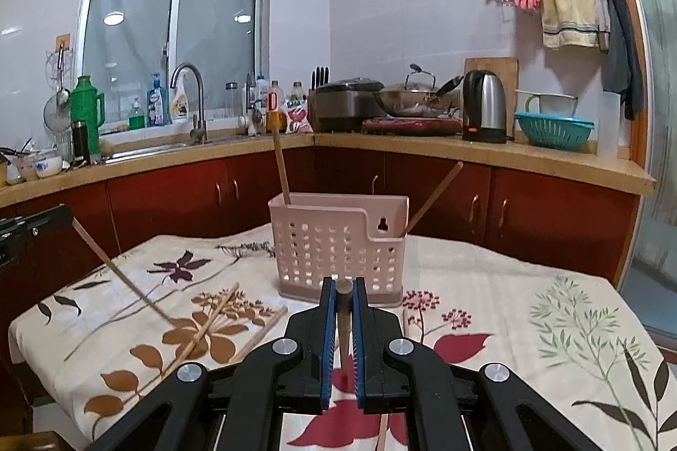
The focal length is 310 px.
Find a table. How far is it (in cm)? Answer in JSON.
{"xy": [567, 338], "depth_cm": 30.0}
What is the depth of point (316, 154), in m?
1.192
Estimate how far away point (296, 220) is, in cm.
39.7
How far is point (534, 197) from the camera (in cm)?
61.8
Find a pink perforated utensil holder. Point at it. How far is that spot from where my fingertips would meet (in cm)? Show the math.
Where the fingertips would meet: pixel (346, 295), depth ≈ 12.9 cm
Pink perforated utensil holder: pixel (339, 256), depth ≈ 40.1 cm
Ahead = object depth − fingertip depth = 40.1 − 12.9 = 27.2 cm
Right of the fingertips ≈ -0.7 cm
Down from the fingertips ≈ 2.3 cm
Distance = √(ahead² + right² + down²) = √(27.2² + (-0.7)² + 2.3²) = 27.3 cm
